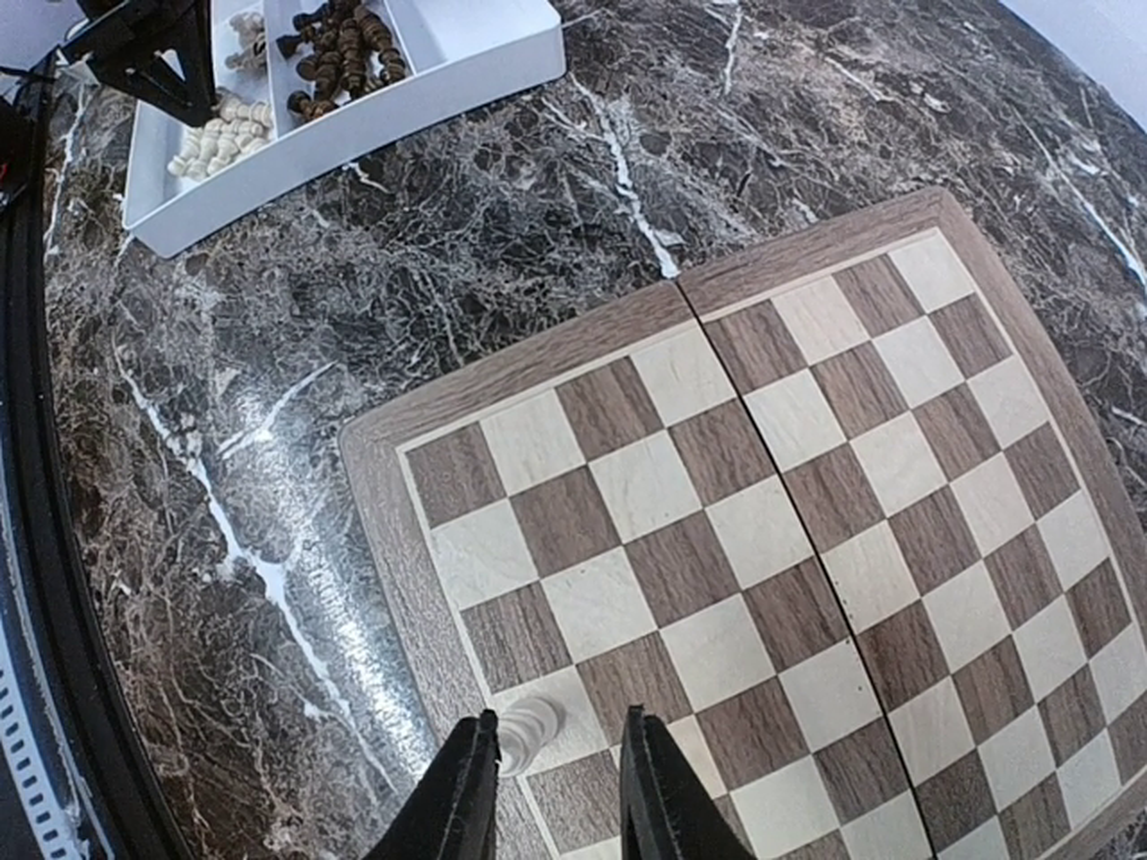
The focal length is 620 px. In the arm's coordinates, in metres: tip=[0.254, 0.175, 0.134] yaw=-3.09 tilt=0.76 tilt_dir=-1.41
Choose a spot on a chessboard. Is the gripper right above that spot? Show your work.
Chessboard: at (794, 502)
Spot straight below the gripper: (591, 685)
Gap right in the image ≈ 0.070 m
Gap up in the image ≈ 0.058 m
Image right, in the arm's axes = (cos(yaw), sin(yaw)) = (cos(-3.09), sin(-3.09)) = (-0.999, -0.052)
Image up, in the arm's axes = (-sin(yaw), cos(yaw)) = (0.052, -0.999)
Move = gap right × image right + gap up × image up = 0.070 × (-0.999, -0.052) + 0.058 × (0.052, -0.999) = (-0.067, -0.062) m
New position = tip + move = (0.254, 0.175) + (-0.067, -0.062) = (0.187, 0.113) m
Distance to move = √((-0.067)² + (-0.062)²) = 0.091 m
Lined up (within 0.02 m)? 0.091 ≥ 0.02, so no
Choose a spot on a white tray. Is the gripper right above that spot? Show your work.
White tray: at (491, 67)
Spot straight below the gripper: (591, 685)
Gap right in the image ≈ -0.044 m
Gap up in the image ≈ 0.286 m
Image right, in the arm's axes = (cos(yaw), sin(yaw)) = (cos(-3.09), sin(-3.09)) = (-0.999, -0.052)
Image up, in the arm's axes = (-sin(yaw), cos(yaw)) = (0.052, -0.999)
Move = gap right × image right + gap up × image up = -0.044 × (-0.999, -0.052) + 0.286 × (0.052, -0.999) = (0.059, -0.283) m
New position = tip + move = (0.254, 0.175) + (0.059, -0.283) = (0.313, -0.108) m
Distance to move = √(0.059² + (-0.283)²) = 0.289 m
Lined up (within 0.02 m)? 0.289 ≥ 0.02, so no
